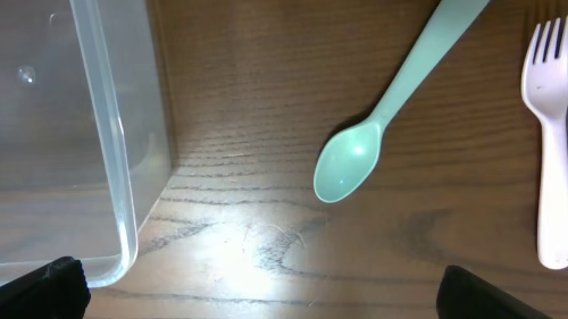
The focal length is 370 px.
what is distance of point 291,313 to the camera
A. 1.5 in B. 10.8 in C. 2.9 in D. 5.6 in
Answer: B.
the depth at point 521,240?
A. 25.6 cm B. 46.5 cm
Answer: A.
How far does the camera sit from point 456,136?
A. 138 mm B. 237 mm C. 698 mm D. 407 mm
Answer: B.
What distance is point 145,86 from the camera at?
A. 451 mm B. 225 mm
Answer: B.
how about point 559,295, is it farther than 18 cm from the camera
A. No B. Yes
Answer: B.
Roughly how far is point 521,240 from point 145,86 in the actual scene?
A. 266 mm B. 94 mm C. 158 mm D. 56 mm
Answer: A.
